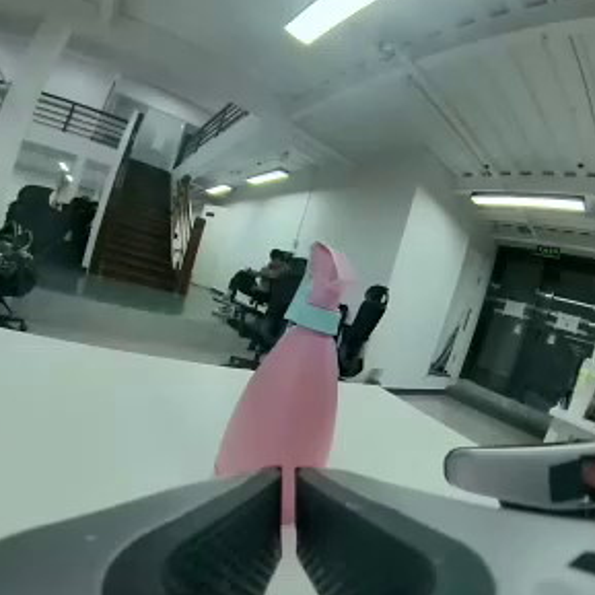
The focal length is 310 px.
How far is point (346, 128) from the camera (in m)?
3.15
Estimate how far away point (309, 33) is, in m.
1.48
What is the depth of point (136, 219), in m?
4.99
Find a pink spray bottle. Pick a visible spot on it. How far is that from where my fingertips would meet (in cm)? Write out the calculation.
Where the fingertips would meet: pixel (306, 460), depth ≈ 11.0 cm
Pink spray bottle: pixel (283, 423), depth ≈ 18.7 cm
Forward = object depth - fingertip depth = 18.7 - 11.0 = 7.7 cm
Right of the fingertips ≈ -0.9 cm
Down from the fingertips ≈ 1.3 cm
Straight-line distance = sqrt(forward^2 + right^2 + down^2) = sqrt(7.7^2 + (-0.9)^2 + 1.3^2) = 7.9 cm
